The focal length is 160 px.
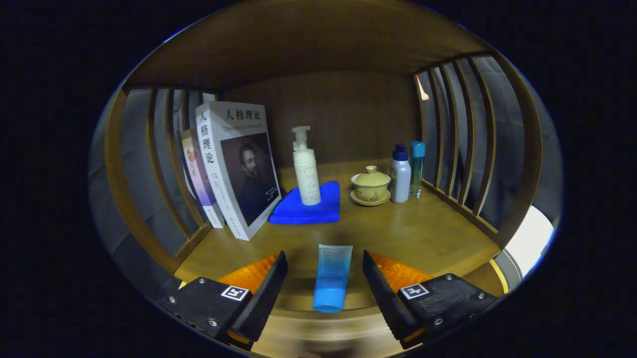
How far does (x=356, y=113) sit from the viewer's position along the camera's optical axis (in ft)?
1.18

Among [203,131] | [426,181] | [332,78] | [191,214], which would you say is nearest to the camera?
[203,131]

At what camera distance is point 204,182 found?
0.814 feet

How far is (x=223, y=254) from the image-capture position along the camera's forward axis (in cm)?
21.3

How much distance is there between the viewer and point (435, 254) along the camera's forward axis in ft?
0.56

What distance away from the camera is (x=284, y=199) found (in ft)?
1.15

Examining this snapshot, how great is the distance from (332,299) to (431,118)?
0.45m

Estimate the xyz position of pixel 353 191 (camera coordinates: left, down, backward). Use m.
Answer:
(-0.071, 0.015, -0.372)

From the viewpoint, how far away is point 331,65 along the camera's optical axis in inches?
10.96

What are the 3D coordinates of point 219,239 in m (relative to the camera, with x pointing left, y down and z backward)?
(0.199, 0.120, -0.251)

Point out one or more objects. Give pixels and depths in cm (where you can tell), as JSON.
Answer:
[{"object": "wooden side slats", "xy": [470, 143]}, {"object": "brown back panel", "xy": [348, 115], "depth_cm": 36.3}, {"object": "wooden countertop", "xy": [398, 233], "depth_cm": 23.4}]

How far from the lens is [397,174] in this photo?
30.0 cm

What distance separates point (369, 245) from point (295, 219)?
144mm

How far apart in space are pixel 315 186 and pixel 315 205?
4.5 cm

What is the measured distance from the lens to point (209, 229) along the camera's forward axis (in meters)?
0.28

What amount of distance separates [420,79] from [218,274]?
627 millimetres

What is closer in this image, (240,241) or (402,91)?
(240,241)

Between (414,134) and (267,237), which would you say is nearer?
(267,237)
